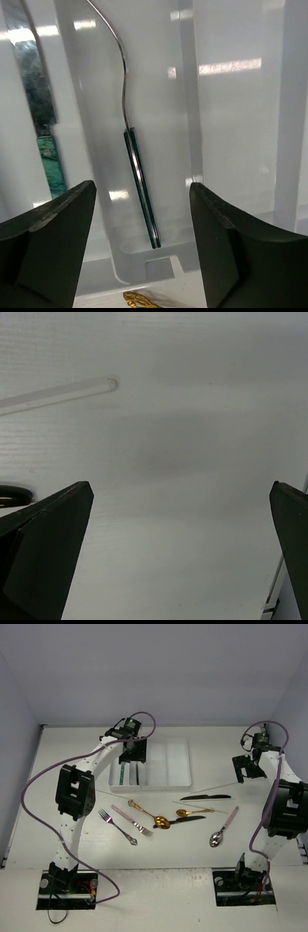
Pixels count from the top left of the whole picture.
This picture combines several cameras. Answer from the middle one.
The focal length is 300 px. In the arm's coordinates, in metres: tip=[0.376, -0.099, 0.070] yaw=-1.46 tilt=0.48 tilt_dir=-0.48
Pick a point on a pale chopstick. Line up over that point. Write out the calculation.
Pale chopstick: pixel (29, 400)
Spot straight below the gripper: (153, 435)
Error right in the image ≈ -0.072 m
Error up in the image ≈ 0.032 m
Image right, in the arm's axes = (cos(yaw), sin(yaw)) = (cos(-1.46), sin(-1.46)) = (0.111, -0.994)
Image up, in the arm's axes = (-sin(yaw), cos(yaw)) = (0.994, 0.111)
Move = error right * image right + error up * image up = -0.072 * (0.111, -0.994) + 0.032 * (0.994, 0.111) = (0.024, 0.075) m
Goal = tip + move = (0.376, -0.099) + (0.024, 0.075) = (0.400, -0.024) m
Distance to move = sqrt(0.024^2 + 0.075^2) = 0.079 m
Lined up already (within 0.02 m)? 0.079 >= 0.02, so no
